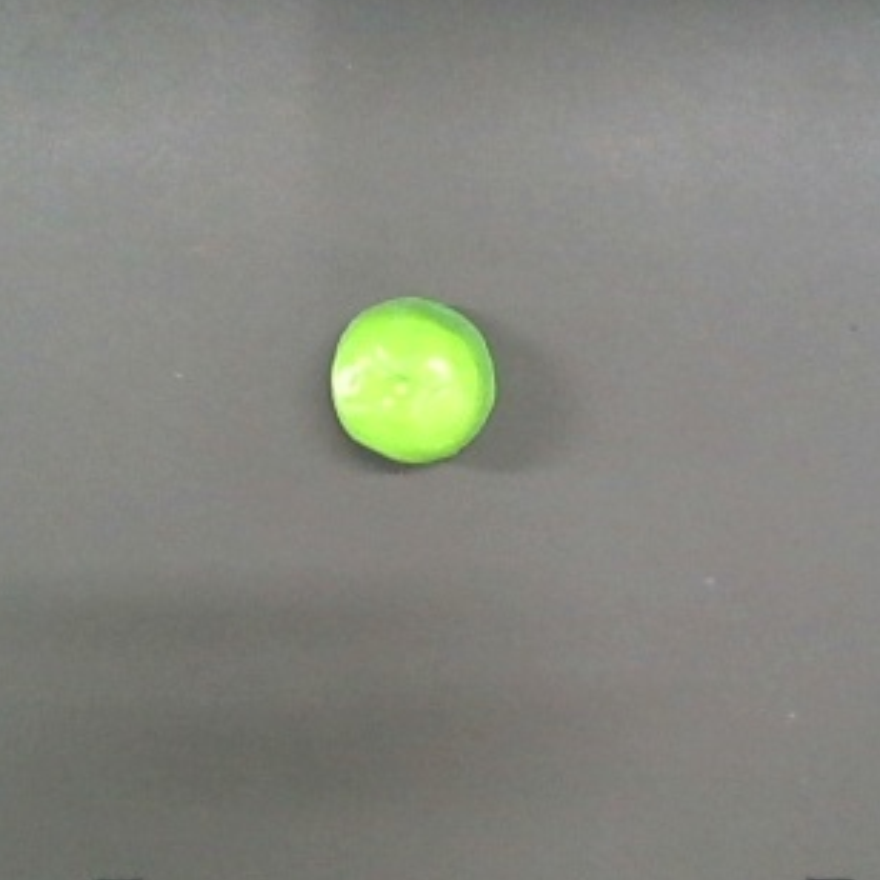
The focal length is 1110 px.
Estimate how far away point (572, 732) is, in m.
0.596
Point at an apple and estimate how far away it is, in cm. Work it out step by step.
Location: (415, 378)
Endpoints: (414, 298), (414, 464)
Size in the image = 464 - 298 = 166 px
Physical size ≈ 7.6 cm
Depth = focal length × physical size / size in the image = 1110 × 7.6 / 166 = 50.8 cm
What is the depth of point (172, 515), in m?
0.577
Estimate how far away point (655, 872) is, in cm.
61.2
